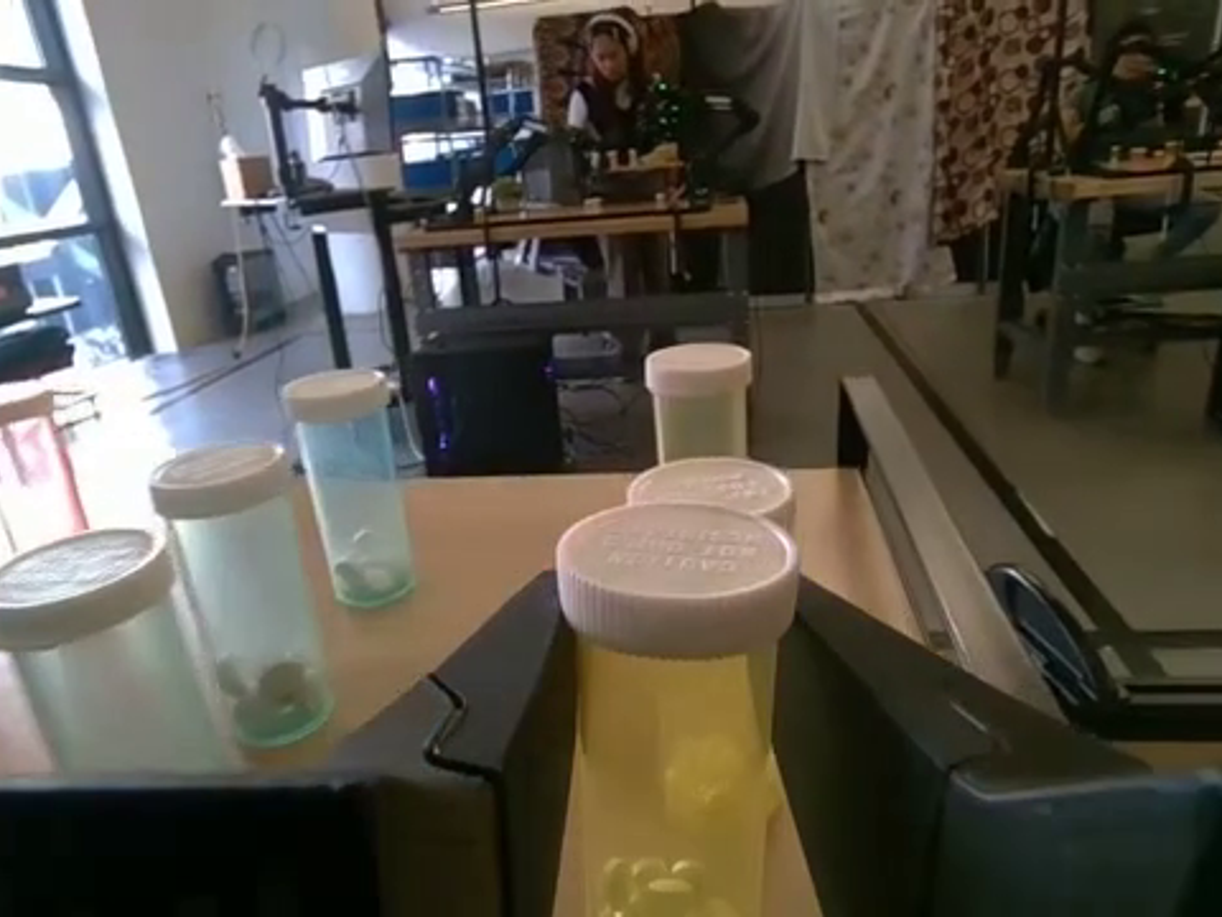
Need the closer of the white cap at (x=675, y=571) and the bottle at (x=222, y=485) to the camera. The white cap, by the look of it.
